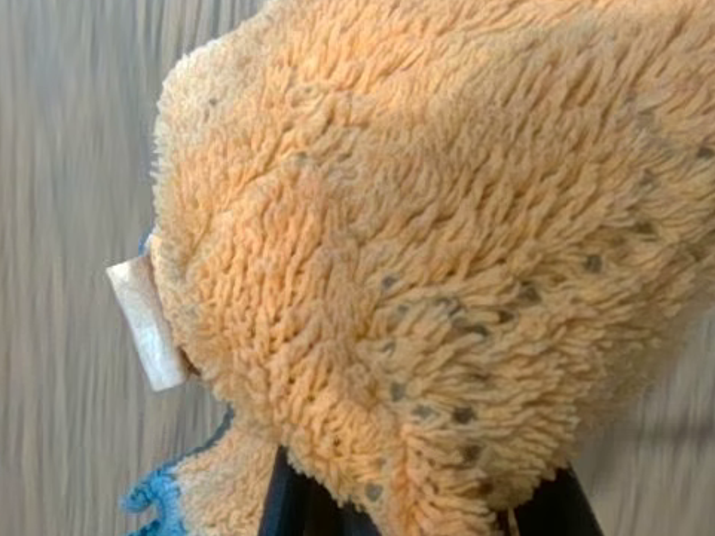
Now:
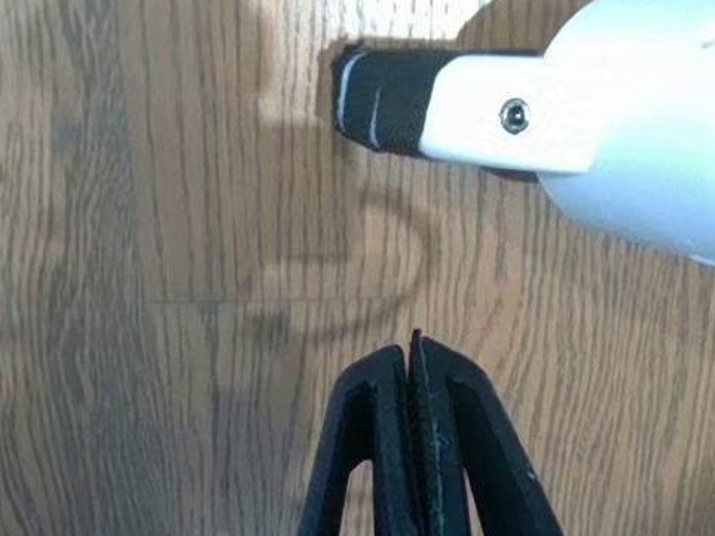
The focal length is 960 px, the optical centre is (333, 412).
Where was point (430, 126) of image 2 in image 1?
out of view
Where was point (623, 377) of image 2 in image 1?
out of view
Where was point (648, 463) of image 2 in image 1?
out of view
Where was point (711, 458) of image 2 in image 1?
out of view
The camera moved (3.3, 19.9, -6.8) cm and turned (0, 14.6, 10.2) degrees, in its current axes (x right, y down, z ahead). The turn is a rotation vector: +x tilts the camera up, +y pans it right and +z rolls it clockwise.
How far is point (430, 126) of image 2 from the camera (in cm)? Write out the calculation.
Same point in image 1: out of view, so can't triangulate
Estimated depth ≈ 28.9 cm
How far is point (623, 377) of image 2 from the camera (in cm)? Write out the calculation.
Same point in image 1: out of view, so can't triangulate
Estimated depth ≈ 43.6 cm
